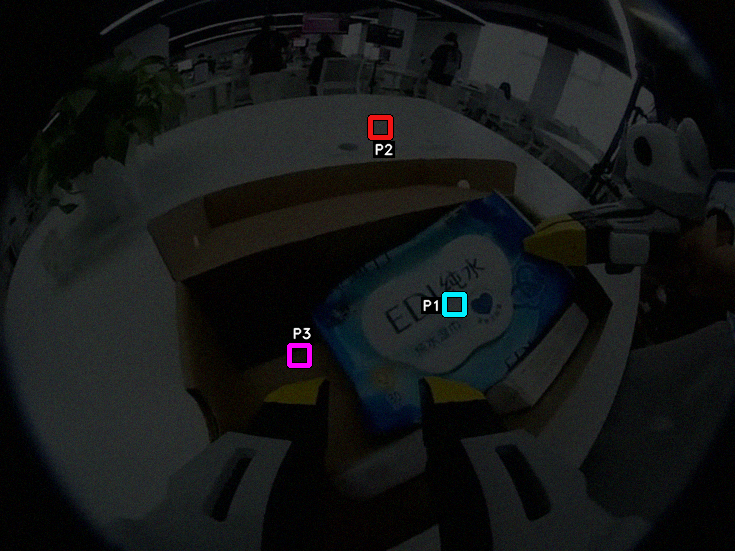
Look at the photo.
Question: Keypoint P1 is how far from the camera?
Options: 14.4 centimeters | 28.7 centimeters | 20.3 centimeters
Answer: 14.4 centimeters

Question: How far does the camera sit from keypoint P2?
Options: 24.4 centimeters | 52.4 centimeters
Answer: 52.4 centimeters

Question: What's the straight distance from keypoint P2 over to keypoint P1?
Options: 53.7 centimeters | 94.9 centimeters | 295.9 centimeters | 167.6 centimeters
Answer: 53.7 centimeters

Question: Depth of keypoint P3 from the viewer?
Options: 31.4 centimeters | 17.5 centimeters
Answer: 17.5 centimeters

